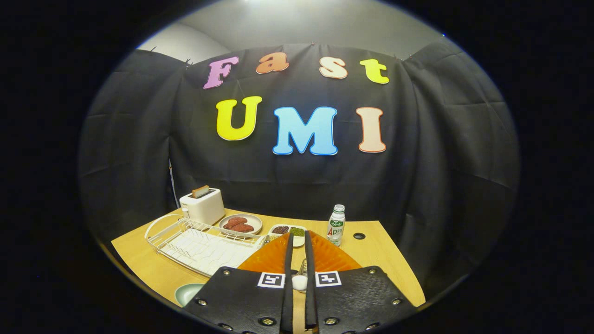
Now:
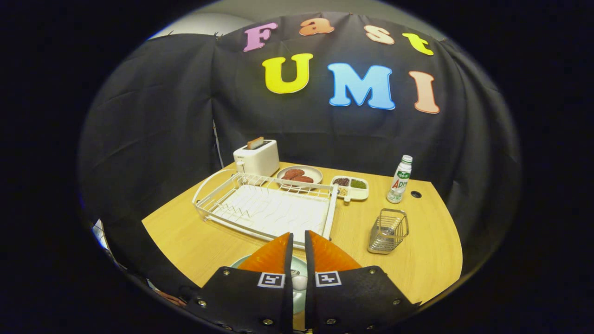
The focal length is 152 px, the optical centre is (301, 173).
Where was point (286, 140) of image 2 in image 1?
[232, 187]
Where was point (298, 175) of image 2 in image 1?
[240, 223]
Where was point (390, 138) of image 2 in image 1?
[333, 183]
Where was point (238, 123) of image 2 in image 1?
[190, 166]
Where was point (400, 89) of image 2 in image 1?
[345, 131]
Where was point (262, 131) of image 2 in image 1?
[210, 177]
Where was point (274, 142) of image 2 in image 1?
[218, 191]
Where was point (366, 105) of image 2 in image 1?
[308, 152]
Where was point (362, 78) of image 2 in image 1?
[305, 123]
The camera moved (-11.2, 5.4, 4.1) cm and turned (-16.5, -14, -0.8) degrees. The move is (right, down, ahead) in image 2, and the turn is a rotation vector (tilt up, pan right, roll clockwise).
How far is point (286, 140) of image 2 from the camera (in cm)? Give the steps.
Match in image 1: (232, 187)
Lens distortion: too large to triangulate
Depth by eye ≈ 88.2 cm
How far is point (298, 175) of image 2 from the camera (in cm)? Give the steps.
Match in image 1: (240, 223)
Lens distortion: too large to triangulate
Depth by eye ≈ 69.3 cm
